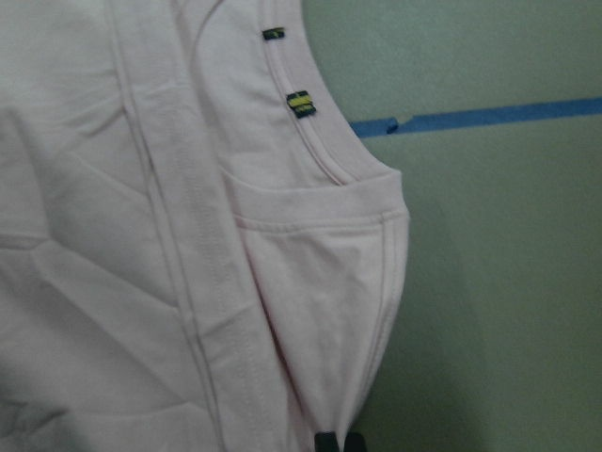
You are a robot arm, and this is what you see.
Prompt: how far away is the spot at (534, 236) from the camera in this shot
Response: 210 mm.

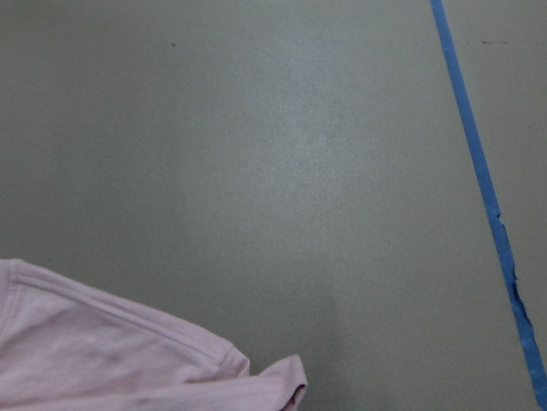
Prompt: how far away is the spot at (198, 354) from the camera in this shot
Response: 219 mm.

